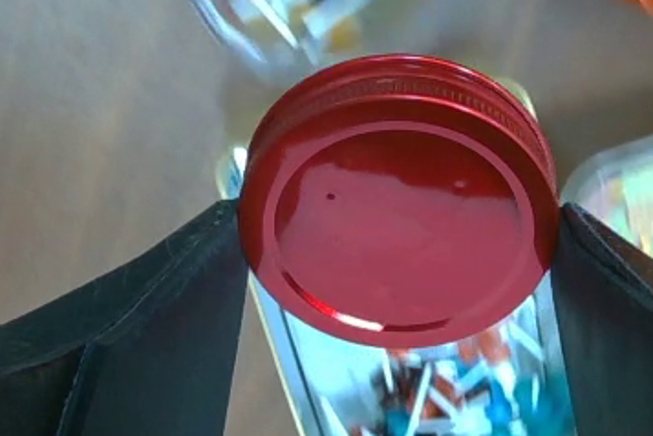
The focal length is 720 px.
How far should the jaws open to grab the red lid? (Unit: meters) Leave out the unit. -> 0.060
Tell me how far into the scene the red lid sits, measured from the camera. (Unit: meters) Leave out the unit. -> 0.137
